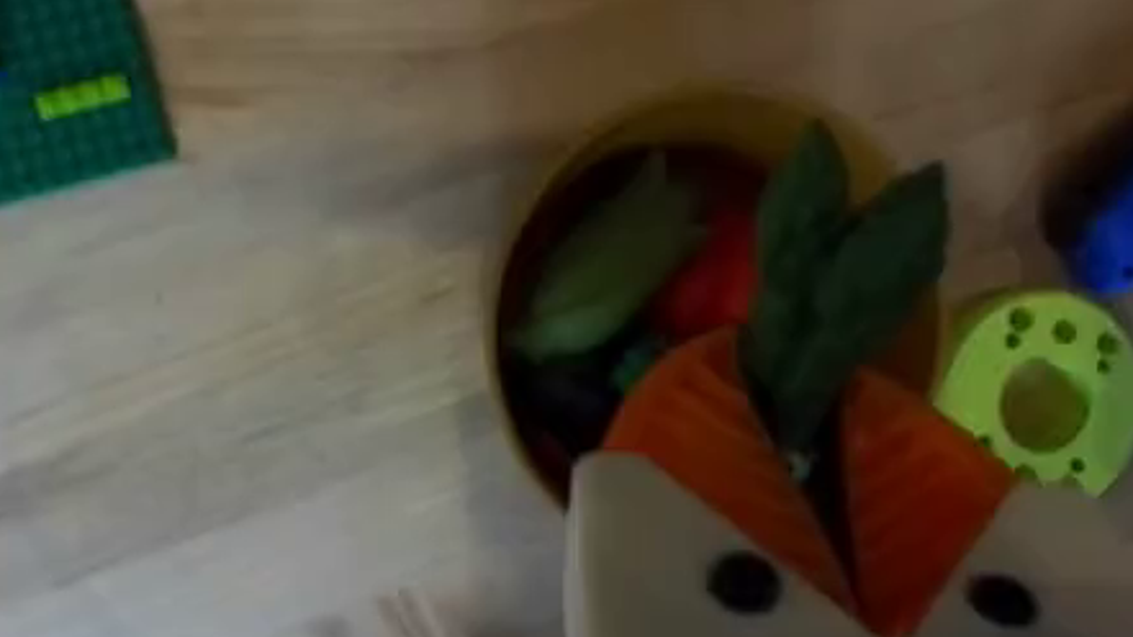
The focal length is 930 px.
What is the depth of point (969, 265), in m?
0.390
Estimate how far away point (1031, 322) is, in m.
0.376
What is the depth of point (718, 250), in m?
0.320
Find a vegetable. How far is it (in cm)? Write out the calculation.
Pixel: (635, 237)
Opposite edges: (570, 237), (641, 308)
Size in pixels = √((641 − 570)² + (308 − 237)²) = 100 px
Real size ≈ 3.2 cm
Depth = focal length × real size / size in pixels = 930 × 3.2 / 100 = 29.8 cm
